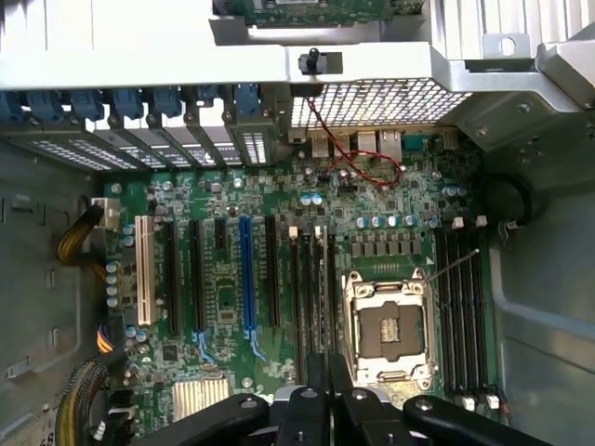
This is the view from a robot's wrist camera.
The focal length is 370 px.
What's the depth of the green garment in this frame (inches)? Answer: I'd need a view that shows the green garment, and this one doesn't.
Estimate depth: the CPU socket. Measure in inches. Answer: Depth: 12.0 inches.
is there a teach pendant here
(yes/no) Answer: no
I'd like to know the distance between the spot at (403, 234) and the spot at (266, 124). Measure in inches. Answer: That's roughly 6.6 inches.
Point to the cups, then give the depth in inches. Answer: I can't tell, because I don't see any cups.
